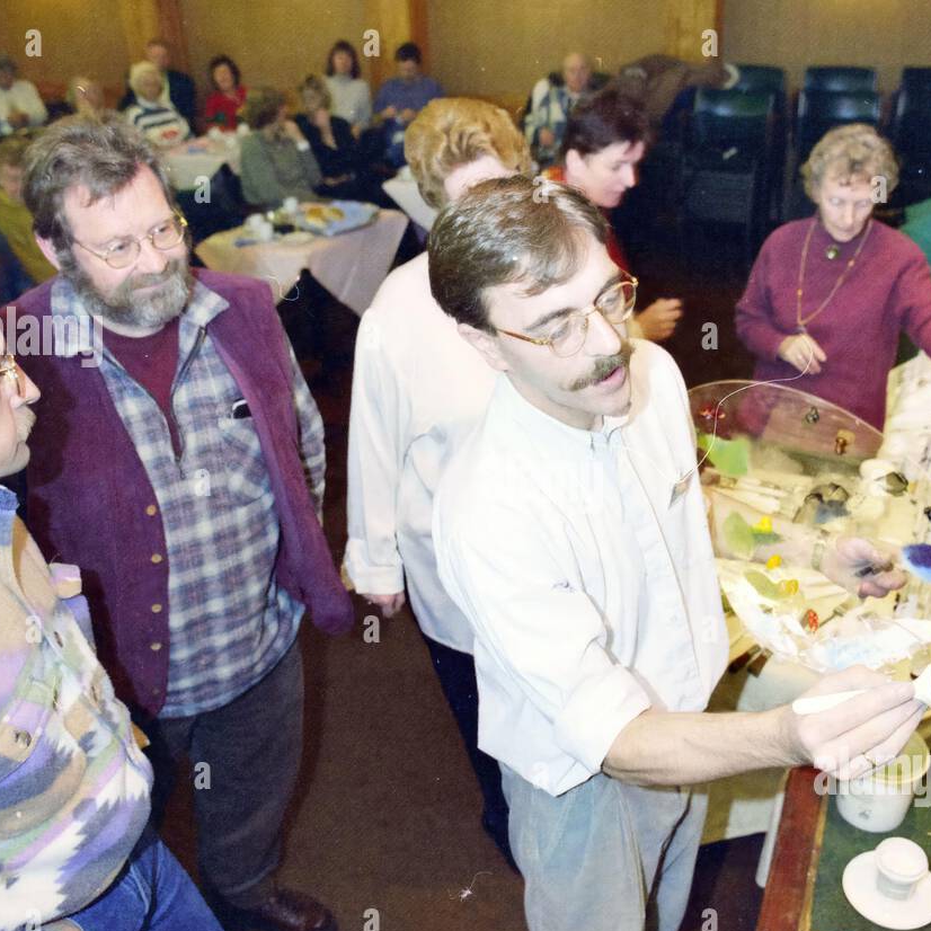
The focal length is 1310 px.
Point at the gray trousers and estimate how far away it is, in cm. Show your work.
Pixel: (239, 779)
Edge pixels: (228, 898), (294, 640)
Size in pixels = √((294 − 228)² + (898 − 640)²) = 266 px
Physical size ≈ 42.8 cm
Distance from the camera = focal length × physical size / size in pixels = 1310 × 42.8 / 266 = 210.8 cm
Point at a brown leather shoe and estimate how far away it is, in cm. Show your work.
Pixel: (292, 920)
Edge pixels: (238, 909), (337, 928)
Size in pixels = √((337 − 238)² + (928 − 909)²) = 101 px
Physical size ≈ 17.8 cm
Distance from the camera = focal length × physical size / size in pixels = 1310 × 17.8 / 101 = 230.9 cm
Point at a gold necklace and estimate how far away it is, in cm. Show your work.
Pixel: (839, 278)
Edge pixels: (797, 333), (869, 219)
Size in pixels = √((869 − 797)² + (333 − 219)²) = 135 px
Physical size ≈ 26.4 cm
Distance from the camera = focal length × physical size / size in pixels = 1310 × 26.4 / 135 = 256.2 cm
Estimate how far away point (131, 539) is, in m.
1.80
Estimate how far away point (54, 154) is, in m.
1.72
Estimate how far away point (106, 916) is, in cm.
155.5
